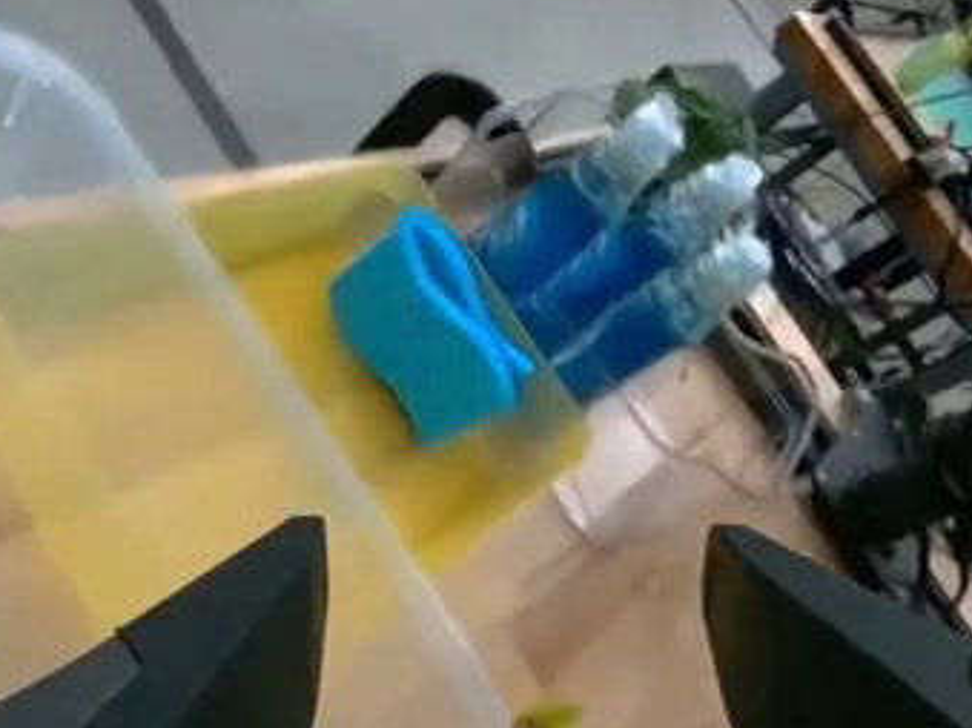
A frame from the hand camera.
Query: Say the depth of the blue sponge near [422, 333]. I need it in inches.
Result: Maybe 18.8 inches.
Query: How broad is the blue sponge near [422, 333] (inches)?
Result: About 2.8 inches across.
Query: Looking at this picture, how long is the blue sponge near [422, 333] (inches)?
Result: It's about 4.1 inches long.
